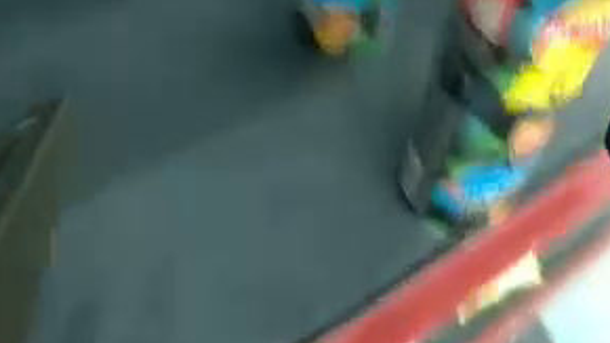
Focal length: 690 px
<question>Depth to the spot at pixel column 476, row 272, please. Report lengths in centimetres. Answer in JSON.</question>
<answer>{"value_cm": 40.8}</answer>
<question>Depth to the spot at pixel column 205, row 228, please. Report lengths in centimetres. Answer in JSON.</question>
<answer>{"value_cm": 40.5}</answer>
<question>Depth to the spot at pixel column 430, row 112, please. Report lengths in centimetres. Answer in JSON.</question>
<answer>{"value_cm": 37.4}</answer>
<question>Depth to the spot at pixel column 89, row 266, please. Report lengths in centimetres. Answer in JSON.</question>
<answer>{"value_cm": 38.5}</answer>
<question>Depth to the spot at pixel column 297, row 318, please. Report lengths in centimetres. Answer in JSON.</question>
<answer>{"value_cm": 37.1}</answer>
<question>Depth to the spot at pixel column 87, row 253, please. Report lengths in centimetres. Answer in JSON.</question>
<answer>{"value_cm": 38.9}</answer>
